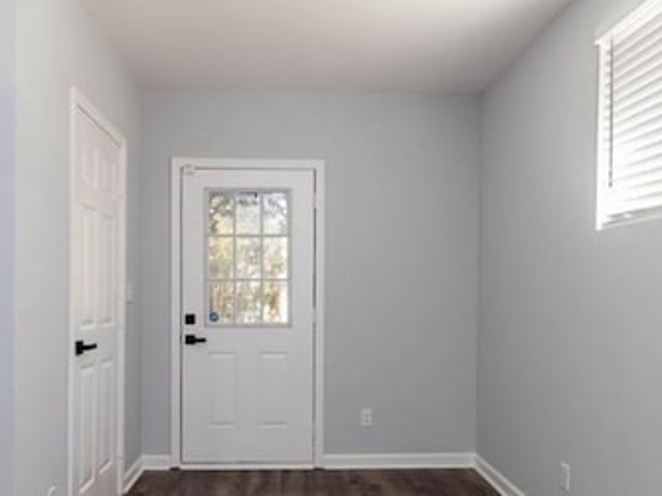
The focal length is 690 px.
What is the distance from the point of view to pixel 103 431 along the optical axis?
3612mm

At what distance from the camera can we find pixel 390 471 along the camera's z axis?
4623mm

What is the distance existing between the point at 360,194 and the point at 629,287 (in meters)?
2.35

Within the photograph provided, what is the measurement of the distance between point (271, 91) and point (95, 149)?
153cm

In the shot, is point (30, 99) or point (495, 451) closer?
point (30, 99)

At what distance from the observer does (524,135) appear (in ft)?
13.3

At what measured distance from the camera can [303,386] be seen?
4703mm

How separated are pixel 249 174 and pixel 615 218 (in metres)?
2.52

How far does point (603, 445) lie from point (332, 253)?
2.33 metres

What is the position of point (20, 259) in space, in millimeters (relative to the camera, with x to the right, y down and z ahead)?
(-1127, 43, 2455)

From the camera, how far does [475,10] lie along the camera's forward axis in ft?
11.6

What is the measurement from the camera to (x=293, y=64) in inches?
167

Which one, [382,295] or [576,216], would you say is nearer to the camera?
[576,216]

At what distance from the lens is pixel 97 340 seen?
3.56 m

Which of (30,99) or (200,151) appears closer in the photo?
(30,99)

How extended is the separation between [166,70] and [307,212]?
128 centimetres

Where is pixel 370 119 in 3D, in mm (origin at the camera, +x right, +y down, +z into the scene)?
(260, -867, 4888)

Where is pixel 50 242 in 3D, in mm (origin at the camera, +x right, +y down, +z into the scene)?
(-1157, -23, 2802)

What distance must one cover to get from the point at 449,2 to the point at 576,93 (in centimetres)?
73

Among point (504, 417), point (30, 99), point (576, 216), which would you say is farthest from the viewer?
point (504, 417)

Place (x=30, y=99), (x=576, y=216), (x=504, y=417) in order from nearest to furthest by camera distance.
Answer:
(x=30, y=99) → (x=576, y=216) → (x=504, y=417)

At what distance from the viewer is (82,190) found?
333cm

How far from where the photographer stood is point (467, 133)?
4954 millimetres
